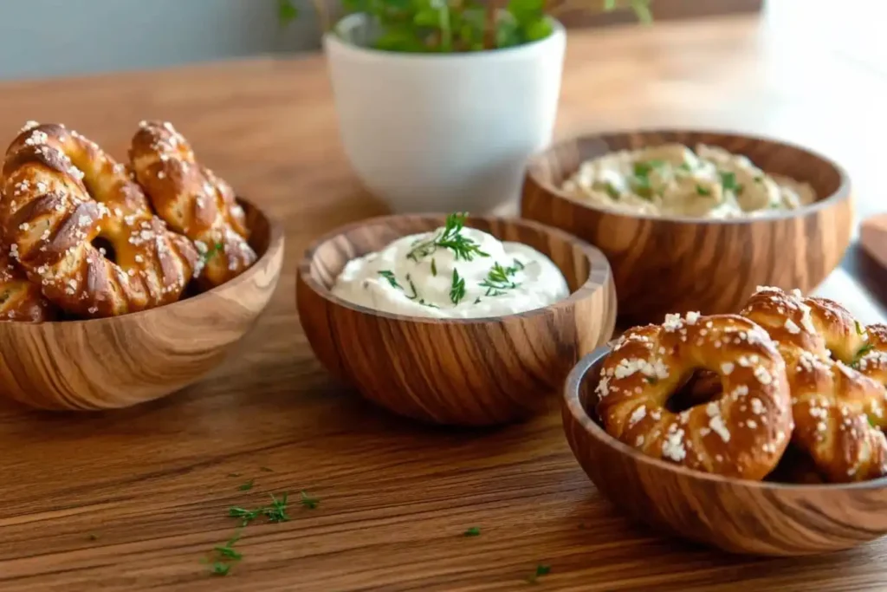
In the real world, the longest dimension of the wooden bowl located at (x=699, y=243) is about 0.147 m.
The maximum extent of the dollop of dip located at (x=685, y=183) is roughly 0.119 m.
Seen from the camera, the white ceramic planter located at (x=443, y=119) lies at a depth of 0.822 m.
The real-world width of the white ceramic planter located at (x=443, y=119) is close to 0.111 m.
From the image, the width of the soft pretzel located at (x=708, y=424) is estimated at 0.071 m.
